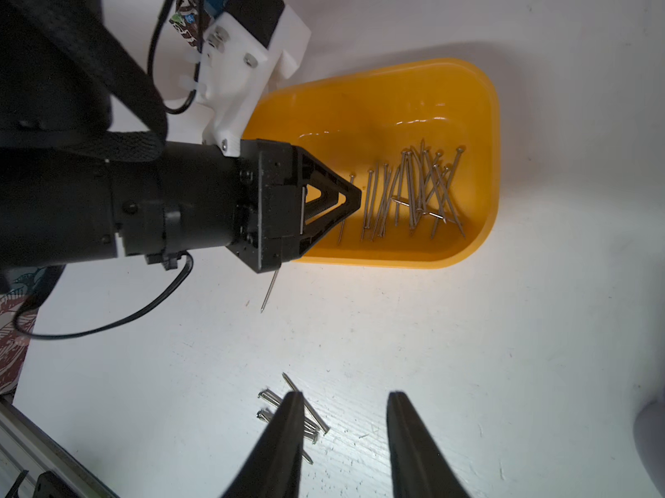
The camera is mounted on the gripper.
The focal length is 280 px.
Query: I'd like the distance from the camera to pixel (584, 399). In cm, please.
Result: 21.7 cm.
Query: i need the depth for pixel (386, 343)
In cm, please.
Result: 28.0 cm.
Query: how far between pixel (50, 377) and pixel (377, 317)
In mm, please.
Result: 555 mm.
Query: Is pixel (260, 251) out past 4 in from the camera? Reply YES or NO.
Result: YES.
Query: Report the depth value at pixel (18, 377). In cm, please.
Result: 55.6 cm.
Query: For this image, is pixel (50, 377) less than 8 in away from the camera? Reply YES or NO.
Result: NO.
